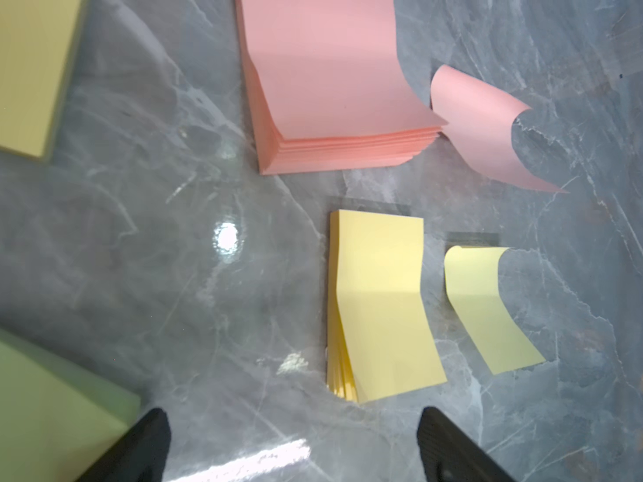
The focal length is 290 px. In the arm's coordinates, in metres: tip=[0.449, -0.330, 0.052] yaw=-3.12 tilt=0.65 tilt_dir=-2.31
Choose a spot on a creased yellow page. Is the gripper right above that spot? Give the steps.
Creased yellow page: at (391, 348)
Going straight down, the gripper lands at: (260, 384)
Error right in the image ≈ 0.054 m
Error up in the image ≈ 0.011 m
Image right, in the arm's axes = (cos(yaw), sin(yaw)) = (cos(-3.12), sin(-3.12)) = (-1.000, -0.022)
Image up, in the arm's axes = (-sin(yaw), cos(yaw)) = (0.022, -1.000)
Move = error right × image right + error up × image up = 0.054 × (-1.000, -0.022) + 0.011 × (0.022, -1.000) = (-0.054, -0.012) m
New position = tip + move = (0.449, -0.330) + (-0.054, -0.012) = (0.395, -0.342) m
Distance to move = √((-0.054)² + (-0.012)²) = 0.055 m
Lined up (within 0.02 m)? 0.055 ≥ 0.02, so no
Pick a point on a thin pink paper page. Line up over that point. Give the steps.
Thin pink paper page: at (481, 110)
Going straight down, the gripper lands at: (260, 384)
Error right in the image ≈ 0.126 m
Error up in the image ≈ 0.125 m
Image right, in the arm's axes = (cos(yaw), sin(yaw)) = (cos(-3.12), sin(-3.12)) = (-1.000, -0.022)
Image up, in the arm's axes = (-sin(yaw), cos(yaw)) = (0.022, -1.000)
Move = error right × image right + error up × image up = 0.126 × (-1.000, -0.022) + 0.125 × (0.022, -1.000) = (-0.123, -0.128) m
New position = tip + move = (0.449, -0.330) + (-0.123, -0.128) = (0.326, -0.458) m
Distance to move = √((-0.123)² + (-0.128)²) = 0.178 m
Already lined up (within 0.02 m)? 0.178 ≥ 0.02, so no
